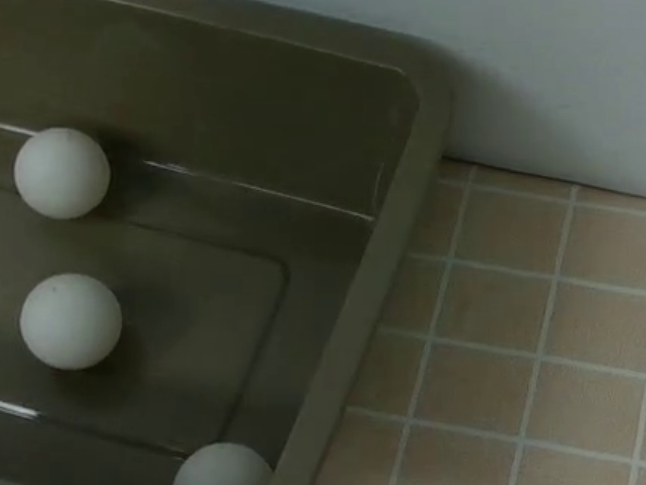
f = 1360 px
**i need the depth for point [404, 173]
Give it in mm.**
approx. 521 mm

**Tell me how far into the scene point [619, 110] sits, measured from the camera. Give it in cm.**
approx. 56.3 cm

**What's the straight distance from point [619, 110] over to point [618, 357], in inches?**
approx. 4.1 in

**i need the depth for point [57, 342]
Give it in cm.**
approx. 56.8 cm

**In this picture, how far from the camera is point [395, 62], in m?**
approx. 0.549 m

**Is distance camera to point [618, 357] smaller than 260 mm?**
nope

